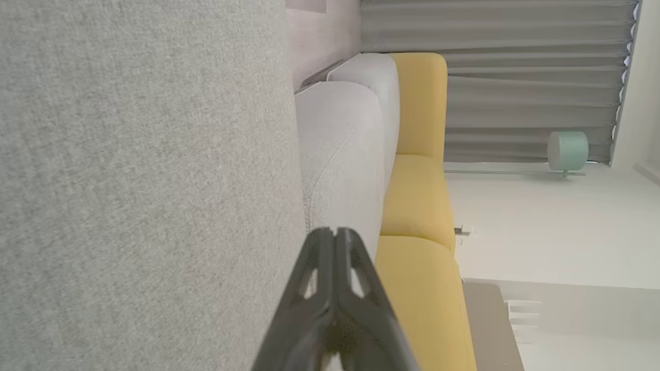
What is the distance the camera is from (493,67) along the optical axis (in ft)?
11.417

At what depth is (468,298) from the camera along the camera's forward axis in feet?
6.215

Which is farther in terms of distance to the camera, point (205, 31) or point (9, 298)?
point (205, 31)

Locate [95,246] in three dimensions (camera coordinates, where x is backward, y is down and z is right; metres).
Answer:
(-0.146, 0.021, -0.079)

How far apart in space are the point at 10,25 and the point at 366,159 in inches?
38.87

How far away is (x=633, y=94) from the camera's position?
10.725 ft

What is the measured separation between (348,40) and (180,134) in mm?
2930

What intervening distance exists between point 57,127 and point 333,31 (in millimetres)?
2418

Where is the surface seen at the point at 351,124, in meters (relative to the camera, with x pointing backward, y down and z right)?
(-1.066, -0.146, 0.052)

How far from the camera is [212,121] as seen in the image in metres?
0.222

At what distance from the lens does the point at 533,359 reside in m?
1.853

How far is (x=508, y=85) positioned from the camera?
11.501 ft

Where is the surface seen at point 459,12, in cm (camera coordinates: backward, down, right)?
(-339.0, -132.1, 98.7)

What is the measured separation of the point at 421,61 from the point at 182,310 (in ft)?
9.092

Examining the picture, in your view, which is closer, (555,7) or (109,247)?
(109,247)

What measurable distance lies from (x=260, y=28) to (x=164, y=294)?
192 mm

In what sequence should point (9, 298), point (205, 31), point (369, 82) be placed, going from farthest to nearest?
point (369, 82)
point (205, 31)
point (9, 298)

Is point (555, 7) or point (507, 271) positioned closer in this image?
point (507, 271)

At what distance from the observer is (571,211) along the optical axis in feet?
8.955

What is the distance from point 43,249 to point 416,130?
2814 millimetres

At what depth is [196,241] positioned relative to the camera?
20.6 centimetres

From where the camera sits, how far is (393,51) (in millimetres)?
3571

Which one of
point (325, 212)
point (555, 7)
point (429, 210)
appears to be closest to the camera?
point (325, 212)
